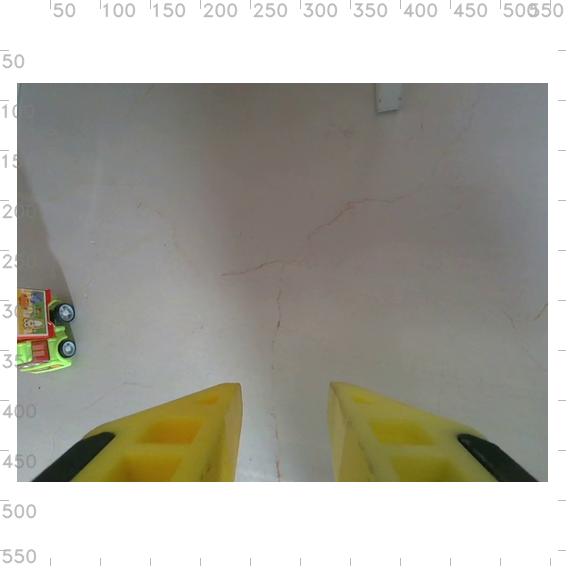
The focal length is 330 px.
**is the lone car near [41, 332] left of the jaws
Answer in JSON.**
{"estimate": true}

